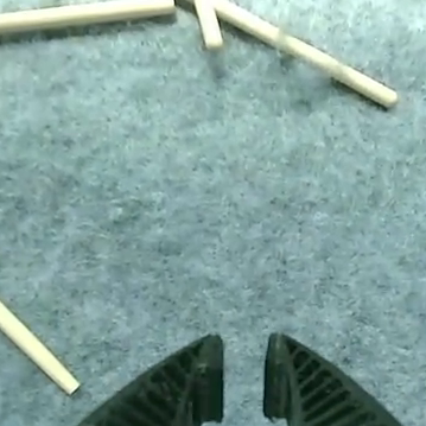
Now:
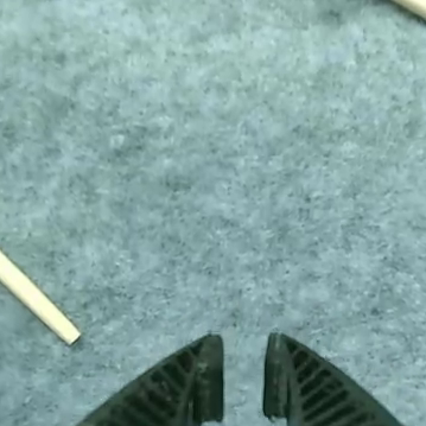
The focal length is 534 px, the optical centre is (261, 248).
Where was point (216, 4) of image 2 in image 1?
[203, 95]
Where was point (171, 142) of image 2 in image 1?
[163, 214]
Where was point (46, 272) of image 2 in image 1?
[50, 329]
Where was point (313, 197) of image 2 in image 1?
[289, 260]
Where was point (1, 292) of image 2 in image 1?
[9, 348]
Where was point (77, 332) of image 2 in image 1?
[77, 383]
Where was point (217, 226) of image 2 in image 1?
[203, 286]
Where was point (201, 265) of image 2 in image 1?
[189, 321]
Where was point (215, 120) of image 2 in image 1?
[202, 194]
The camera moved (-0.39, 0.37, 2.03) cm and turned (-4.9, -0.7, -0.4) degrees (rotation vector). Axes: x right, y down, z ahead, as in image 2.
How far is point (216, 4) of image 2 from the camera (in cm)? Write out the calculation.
Same point in image 1: (203, 95)
Lens distortion: small
Without the rotation = (203, 95) rotated by (4.9, 0.7, 0.4) degrees = (209, 44)
Shift in y = 44 − 4 = 40 px
Pixels from centre = 44 − 248 = -204 px
Depth = (focal length × move down − pixels from centre × move ahead) / shift = (534 × 0.37 − (-204) × 2.03) / 40 = (197.58 − (-414.12)) / 40 = 611.7 / 40 = 15.3 cm
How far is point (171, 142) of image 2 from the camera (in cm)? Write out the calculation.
Same point in image 1: (163, 214)
Lens distortion: small
Without the rotation = (163, 214) rotated by (4.9, 0.7, 0.4) degrees = (169, 167)
Shift in y = 167 − 142 = 25 px
Pixels from centre = 167 − 248 = -81 px
Depth = (focal length × move down − pixels from centre × move ahead) / shift = (534 × 0.37 − (-81) × 2.03) / 25 = (197.58 − (-164.43)) / 25 = 362.01 / 25 = 14.5 cm
